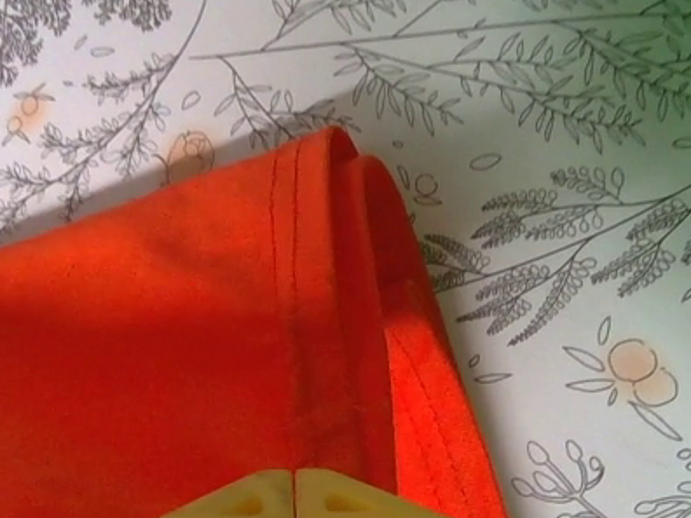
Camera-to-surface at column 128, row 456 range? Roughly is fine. 17 centimetres
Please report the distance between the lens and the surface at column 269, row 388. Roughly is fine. 17 centimetres
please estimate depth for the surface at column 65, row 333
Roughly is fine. 19 centimetres
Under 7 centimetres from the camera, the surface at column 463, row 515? no
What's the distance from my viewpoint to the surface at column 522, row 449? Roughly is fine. 18 centimetres
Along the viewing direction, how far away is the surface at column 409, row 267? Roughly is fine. 18 centimetres
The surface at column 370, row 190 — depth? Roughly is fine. 17 centimetres
